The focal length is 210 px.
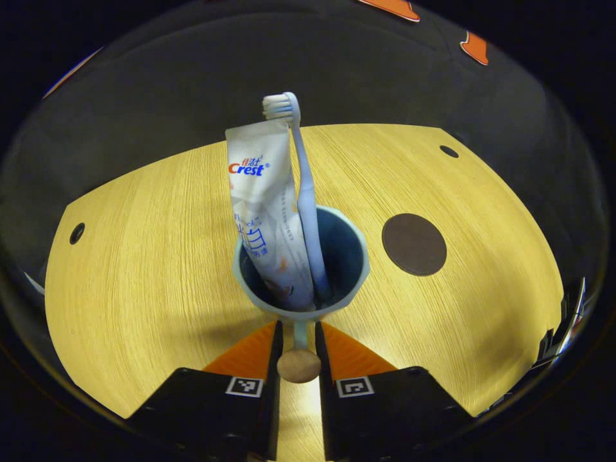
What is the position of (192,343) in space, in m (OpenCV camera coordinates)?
(-0.125, 0.140, 0.166)

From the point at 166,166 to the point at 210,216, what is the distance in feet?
0.707

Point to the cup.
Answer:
(347,264)

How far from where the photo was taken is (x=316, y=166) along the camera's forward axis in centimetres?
33.3

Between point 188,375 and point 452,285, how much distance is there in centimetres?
29.2

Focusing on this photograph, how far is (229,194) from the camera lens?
0.968 feet

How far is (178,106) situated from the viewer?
240mm

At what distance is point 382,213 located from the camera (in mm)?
278

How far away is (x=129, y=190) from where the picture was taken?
0.978 feet

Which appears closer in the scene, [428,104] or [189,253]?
[189,253]

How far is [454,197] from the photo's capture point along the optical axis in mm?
311

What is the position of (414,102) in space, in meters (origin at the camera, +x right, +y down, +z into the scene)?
(0.286, -0.385, 0.386)

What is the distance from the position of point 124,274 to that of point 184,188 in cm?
19.0

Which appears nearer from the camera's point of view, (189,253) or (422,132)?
(189,253)

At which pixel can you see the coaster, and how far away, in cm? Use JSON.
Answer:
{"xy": [414, 244], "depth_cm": 25.0}

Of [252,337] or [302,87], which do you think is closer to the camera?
[252,337]

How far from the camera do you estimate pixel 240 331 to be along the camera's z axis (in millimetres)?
183

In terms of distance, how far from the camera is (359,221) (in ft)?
0.887

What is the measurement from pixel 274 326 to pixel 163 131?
40.8 centimetres
